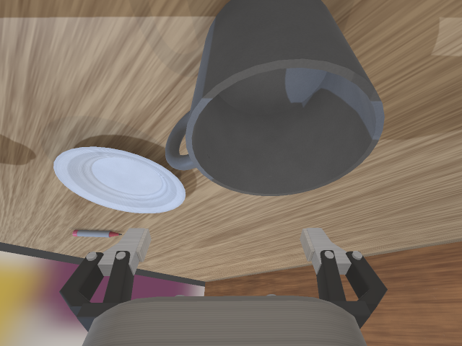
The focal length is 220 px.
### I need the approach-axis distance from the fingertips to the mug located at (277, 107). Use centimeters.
8.7 centimeters

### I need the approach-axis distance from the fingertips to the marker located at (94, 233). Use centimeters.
20.7 centimeters

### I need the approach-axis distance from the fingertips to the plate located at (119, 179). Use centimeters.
13.7 centimeters

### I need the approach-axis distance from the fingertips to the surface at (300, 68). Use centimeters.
7.5 centimeters

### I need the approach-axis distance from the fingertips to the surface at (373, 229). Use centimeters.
17.5 centimeters

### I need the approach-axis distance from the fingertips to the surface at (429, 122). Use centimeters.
9.1 centimeters

